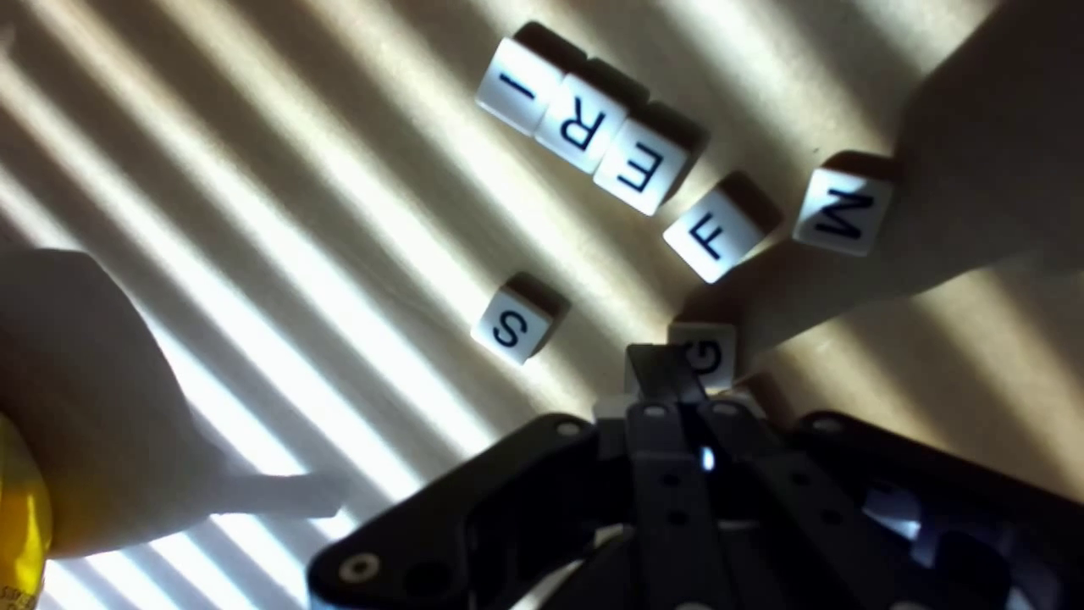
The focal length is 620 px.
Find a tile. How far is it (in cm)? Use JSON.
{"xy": [521, 81], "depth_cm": 15.7}
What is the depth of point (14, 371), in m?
0.239
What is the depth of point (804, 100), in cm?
15.0
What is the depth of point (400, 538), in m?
0.092
